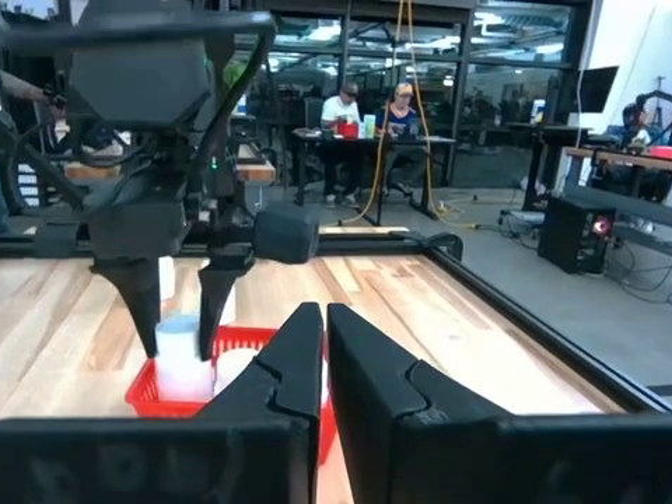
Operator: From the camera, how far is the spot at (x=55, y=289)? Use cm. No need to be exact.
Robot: Maybe 56 cm.
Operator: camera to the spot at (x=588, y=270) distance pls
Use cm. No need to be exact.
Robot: Estimated at 320 cm.
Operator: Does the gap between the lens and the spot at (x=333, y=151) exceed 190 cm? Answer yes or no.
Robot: yes
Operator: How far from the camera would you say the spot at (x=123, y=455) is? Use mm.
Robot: Maybe 33 mm.
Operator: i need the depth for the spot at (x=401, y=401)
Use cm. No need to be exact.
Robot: I'd estimate 6 cm.
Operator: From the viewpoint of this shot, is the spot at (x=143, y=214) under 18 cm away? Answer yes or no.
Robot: no
